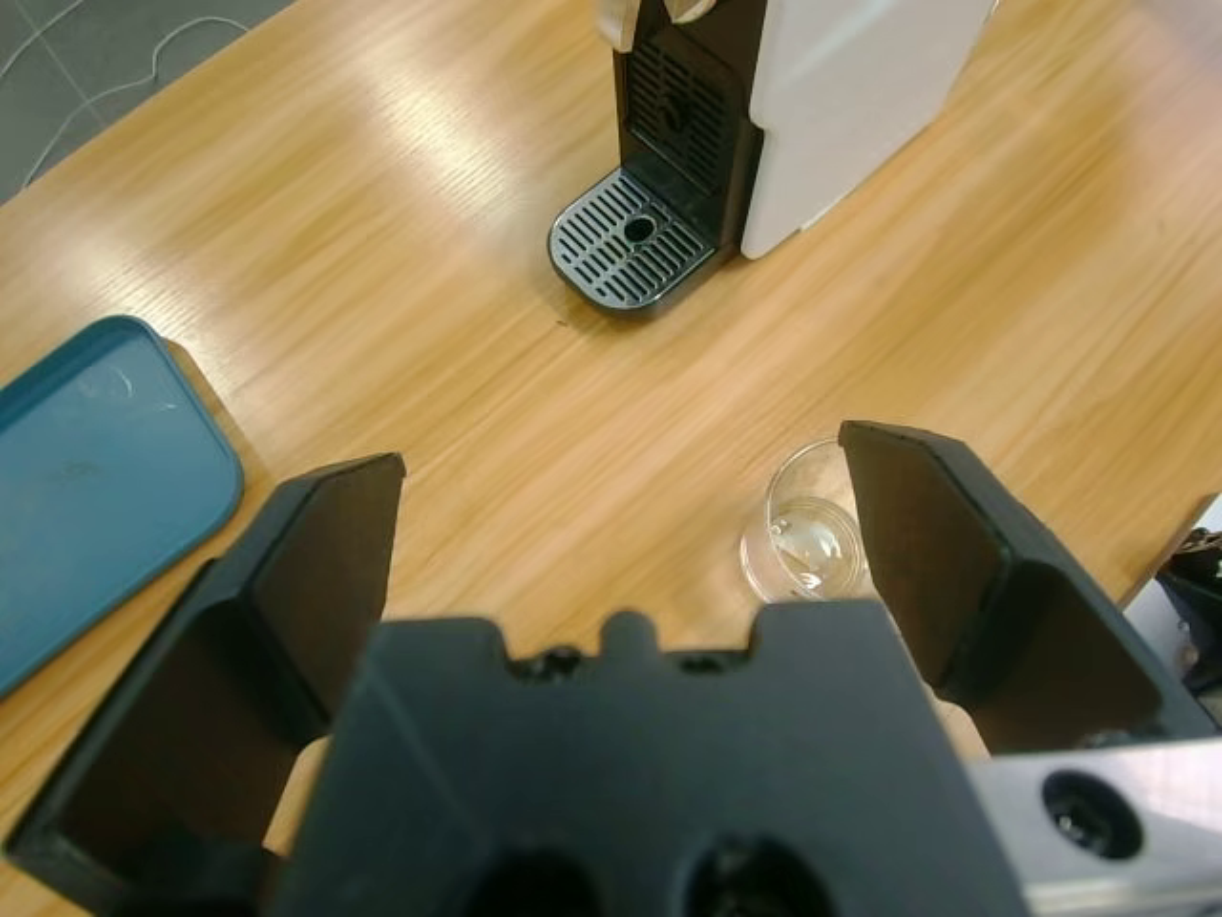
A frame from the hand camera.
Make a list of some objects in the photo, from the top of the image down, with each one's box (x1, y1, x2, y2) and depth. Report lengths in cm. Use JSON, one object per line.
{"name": "white coffee machine", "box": [550, 0, 997, 315], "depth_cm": 25.0}
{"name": "blue tray", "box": [0, 317, 242, 697], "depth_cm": 33.4}
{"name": "clear glass cup", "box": [739, 439, 874, 602], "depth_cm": 30.9}

